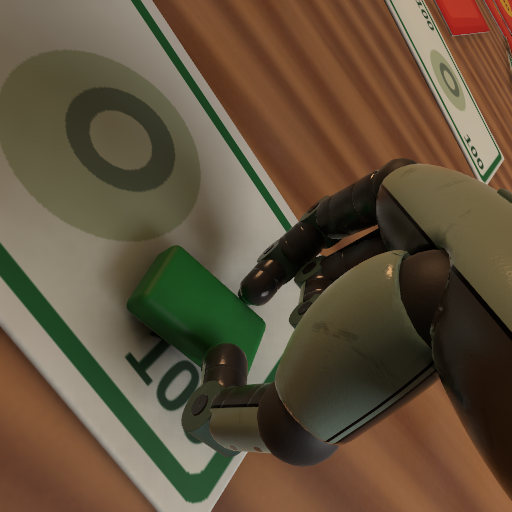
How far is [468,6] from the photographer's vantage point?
2.246ft

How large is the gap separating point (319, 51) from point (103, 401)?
10.07 inches

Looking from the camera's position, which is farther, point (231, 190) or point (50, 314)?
point (231, 190)

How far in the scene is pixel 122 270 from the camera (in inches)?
5.56

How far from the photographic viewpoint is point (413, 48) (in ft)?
1.39

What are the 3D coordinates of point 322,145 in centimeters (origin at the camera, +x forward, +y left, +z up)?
(25.7, -3.8, 6.3)

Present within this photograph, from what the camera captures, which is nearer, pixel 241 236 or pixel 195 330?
pixel 195 330

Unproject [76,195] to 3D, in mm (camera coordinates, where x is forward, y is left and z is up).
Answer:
(139, 55, 19)

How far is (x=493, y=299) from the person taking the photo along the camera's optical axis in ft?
0.21

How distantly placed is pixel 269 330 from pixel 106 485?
0.08m

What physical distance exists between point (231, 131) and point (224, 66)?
4.0 centimetres

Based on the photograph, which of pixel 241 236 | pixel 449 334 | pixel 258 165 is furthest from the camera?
pixel 258 165

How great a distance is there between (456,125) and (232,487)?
409mm

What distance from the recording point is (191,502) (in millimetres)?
132

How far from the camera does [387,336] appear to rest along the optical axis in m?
0.07

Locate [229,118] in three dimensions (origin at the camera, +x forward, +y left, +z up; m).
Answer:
(0.202, 0.012, 0.062)

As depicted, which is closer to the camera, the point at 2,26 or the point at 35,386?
the point at 35,386

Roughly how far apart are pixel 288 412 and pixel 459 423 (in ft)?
0.70

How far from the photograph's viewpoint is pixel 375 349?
76mm

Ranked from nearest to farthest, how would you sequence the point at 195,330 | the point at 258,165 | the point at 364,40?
the point at 195,330, the point at 258,165, the point at 364,40

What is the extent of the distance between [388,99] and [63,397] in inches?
12.52

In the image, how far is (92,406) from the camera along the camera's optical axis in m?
0.12

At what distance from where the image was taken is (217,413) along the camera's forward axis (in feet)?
0.35
